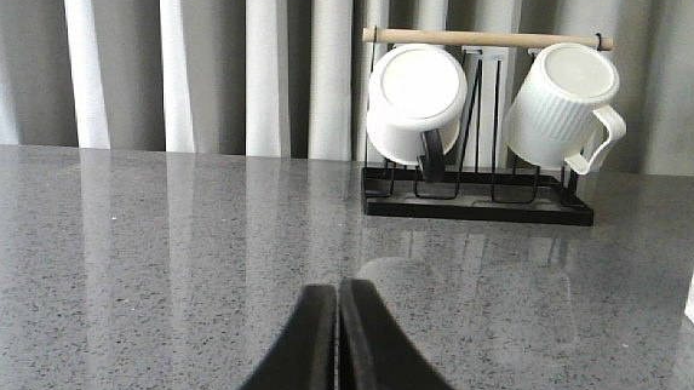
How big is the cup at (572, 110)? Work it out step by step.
Real size: about 11.4 cm
Edge pixels: (543, 166), (601, 55)
Size in pixels = sqrt((601 - 543)^2 + (166 - 55)^2) = 125 px
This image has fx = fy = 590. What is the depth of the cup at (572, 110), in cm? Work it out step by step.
Distance from the camera = focal length * real size / size in pixels = 590 * 11.4 / 125 = 53.8 cm
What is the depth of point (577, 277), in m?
0.465
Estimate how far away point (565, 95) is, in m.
0.511
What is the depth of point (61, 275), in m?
0.435
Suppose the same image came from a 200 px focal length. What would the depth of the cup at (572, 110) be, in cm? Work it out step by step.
Distance from the camera = focal length * real size / size in pixels = 200 * 11.4 / 125 = 18.2 cm
